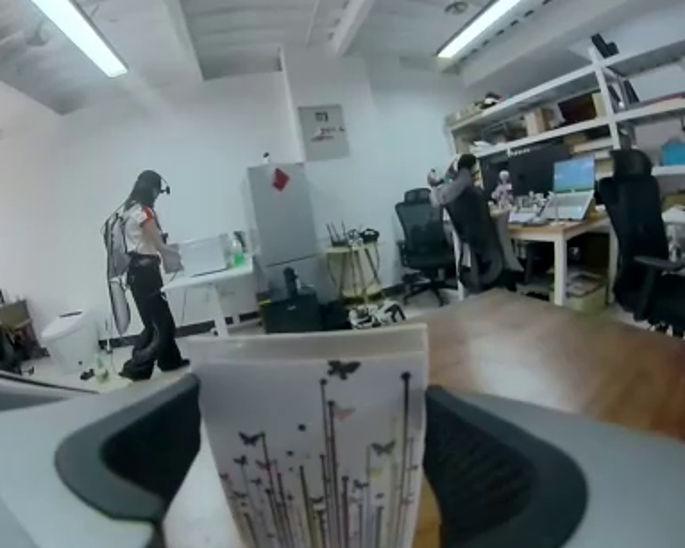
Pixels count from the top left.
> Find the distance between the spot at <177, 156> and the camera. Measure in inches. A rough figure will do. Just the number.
90
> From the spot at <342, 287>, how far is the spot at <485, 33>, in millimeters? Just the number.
3527
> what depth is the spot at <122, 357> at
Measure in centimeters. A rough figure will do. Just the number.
217
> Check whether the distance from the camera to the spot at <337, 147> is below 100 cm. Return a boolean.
False
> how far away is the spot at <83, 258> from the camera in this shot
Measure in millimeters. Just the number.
2118
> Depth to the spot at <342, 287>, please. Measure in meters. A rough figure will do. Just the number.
2.62
